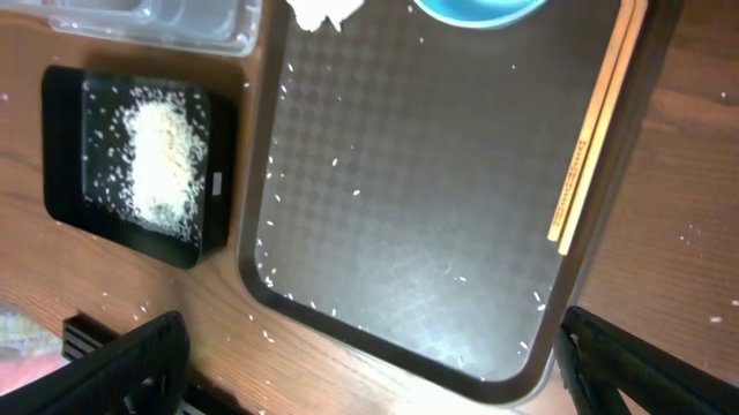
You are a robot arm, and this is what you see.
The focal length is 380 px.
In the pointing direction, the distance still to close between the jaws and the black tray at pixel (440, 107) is 23.0cm.
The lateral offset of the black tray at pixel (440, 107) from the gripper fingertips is 5.7cm to the right.
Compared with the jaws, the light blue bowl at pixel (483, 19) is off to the right.
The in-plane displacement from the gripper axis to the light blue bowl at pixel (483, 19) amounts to 7.5cm to the right and 8.1cm up.
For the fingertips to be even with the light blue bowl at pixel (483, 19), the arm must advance 20.1cm.
